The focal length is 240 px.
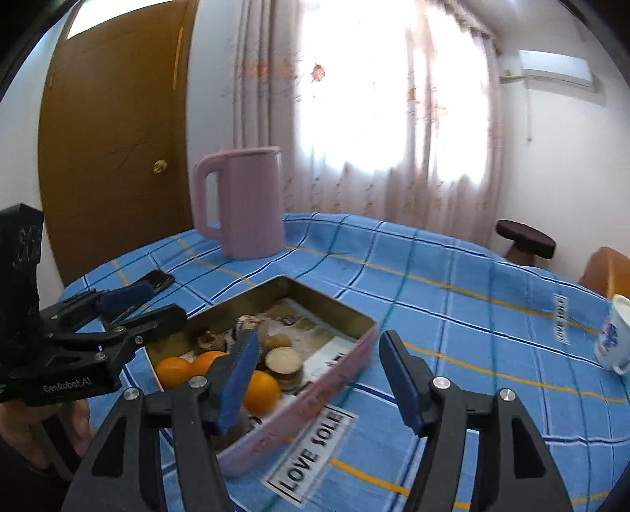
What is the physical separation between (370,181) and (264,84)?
75.7cm

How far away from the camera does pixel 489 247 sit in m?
2.05

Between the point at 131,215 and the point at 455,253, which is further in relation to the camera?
the point at 131,215

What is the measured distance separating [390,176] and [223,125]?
3.185ft

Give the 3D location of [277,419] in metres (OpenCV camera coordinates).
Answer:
(-0.027, 0.099, 0.139)

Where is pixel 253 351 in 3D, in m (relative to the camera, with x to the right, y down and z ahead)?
(-0.031, 0.039, 0.111)

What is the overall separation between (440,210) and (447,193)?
5.88 inches

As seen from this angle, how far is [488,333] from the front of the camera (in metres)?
0.26

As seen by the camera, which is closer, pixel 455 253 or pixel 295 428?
pixel 295 428

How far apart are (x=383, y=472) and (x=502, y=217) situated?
8.631 feet

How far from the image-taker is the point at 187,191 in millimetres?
960

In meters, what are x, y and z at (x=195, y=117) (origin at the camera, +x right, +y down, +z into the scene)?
(-0.530, -0.671, 0.795)

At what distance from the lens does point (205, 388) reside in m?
0.07

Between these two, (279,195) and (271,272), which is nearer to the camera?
(271,272)

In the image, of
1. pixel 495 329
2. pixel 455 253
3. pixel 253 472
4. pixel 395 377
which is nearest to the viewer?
pixel 395 377

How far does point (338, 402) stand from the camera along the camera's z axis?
19.6 centimetres

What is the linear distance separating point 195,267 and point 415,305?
1.281 ft

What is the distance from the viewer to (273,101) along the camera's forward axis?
86.0 centimetres

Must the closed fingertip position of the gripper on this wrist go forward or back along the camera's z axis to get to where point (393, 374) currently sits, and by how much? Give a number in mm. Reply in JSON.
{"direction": "back", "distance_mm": 33}

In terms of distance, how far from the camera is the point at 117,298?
0.15 m

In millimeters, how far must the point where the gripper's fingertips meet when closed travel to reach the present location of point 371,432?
114

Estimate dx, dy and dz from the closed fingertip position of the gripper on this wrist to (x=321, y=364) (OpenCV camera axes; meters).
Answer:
(0.003, 0.059, 0.107)

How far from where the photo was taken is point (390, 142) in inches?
47.06

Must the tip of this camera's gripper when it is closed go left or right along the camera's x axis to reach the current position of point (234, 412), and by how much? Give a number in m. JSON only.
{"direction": "left", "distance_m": 0.033}

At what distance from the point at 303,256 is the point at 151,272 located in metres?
0.31

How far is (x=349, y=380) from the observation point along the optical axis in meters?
0.21

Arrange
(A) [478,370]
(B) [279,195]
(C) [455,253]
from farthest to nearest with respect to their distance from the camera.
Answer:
(B) [279,195] → (C) [455,253] → (A) [478,370]
